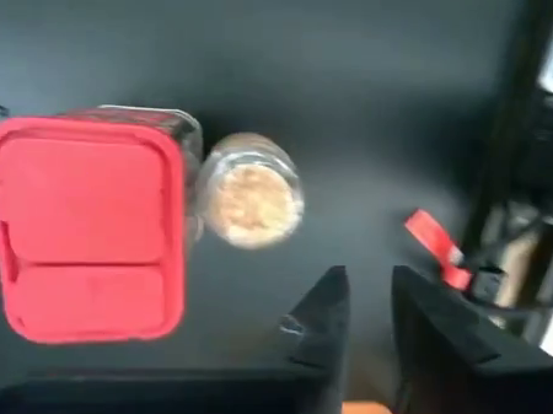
Which way must you shift to be aligned with the red blocky spice container at <84, 227>: left or right?
Options: left | right
left
How far does the hand have to reach forward to get level with the red blocky spice container at <84, 227>?
0.005 m.
From the hand camera, give the red blocky spice container at <84, 227>'s vertical offset from the gripper centerline.
Up: 0.015 m.
